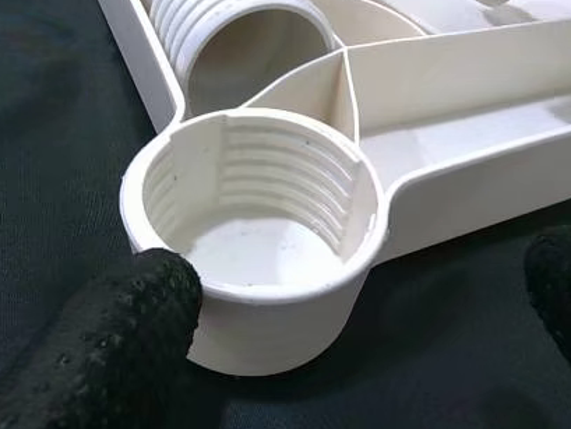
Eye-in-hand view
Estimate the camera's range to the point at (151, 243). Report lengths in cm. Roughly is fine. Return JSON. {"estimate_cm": 11}
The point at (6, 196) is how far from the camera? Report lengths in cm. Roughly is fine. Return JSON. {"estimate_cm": 16}
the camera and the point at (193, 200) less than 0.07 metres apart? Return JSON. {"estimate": false}
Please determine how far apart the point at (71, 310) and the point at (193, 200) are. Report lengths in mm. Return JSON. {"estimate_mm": 75}
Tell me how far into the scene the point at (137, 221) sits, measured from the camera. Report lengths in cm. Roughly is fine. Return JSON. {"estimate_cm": 11}
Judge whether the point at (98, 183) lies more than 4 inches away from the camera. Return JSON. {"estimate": true}
